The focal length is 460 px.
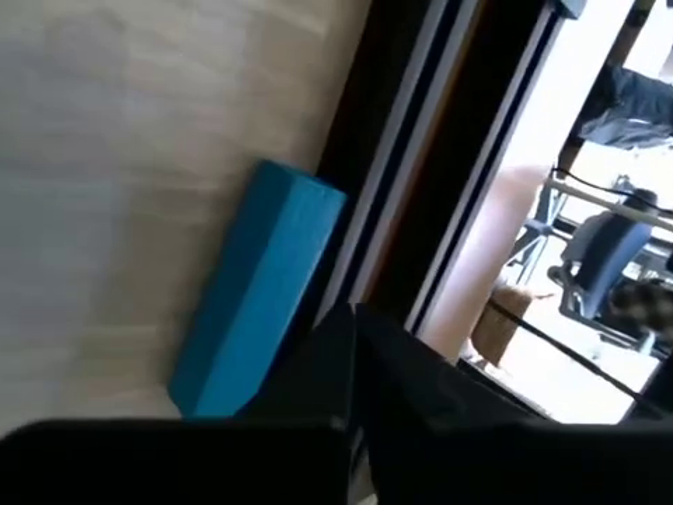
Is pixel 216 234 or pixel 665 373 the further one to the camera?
pixel 665 373

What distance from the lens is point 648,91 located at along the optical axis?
205.2 cm

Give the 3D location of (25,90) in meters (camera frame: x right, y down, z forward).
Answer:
(-0.061, -0.032, 0.086)

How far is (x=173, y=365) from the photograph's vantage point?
5.57 inches

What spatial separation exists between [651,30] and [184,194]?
270.6 centimetres

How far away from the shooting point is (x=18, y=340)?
10.5cm

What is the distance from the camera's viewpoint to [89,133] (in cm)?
9.7

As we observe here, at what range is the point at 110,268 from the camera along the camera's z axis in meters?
0.114

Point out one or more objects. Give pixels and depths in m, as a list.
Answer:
- long blue block (261, 286): 0.135 m

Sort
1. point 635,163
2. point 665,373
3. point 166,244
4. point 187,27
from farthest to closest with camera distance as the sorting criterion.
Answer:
point 635,163, point 665,373, point 166,244, point 187,27

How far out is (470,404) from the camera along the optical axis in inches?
2.47

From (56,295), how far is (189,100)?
0.058 m

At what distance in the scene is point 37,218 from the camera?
9.7cm

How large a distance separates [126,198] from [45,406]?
0.061m

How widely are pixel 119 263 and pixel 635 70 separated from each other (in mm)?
2673

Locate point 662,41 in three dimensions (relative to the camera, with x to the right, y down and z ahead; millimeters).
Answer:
(1545, -1003, 2247)

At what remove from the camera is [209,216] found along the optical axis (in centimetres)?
12.7

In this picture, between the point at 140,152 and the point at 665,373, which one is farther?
the point at 665,373
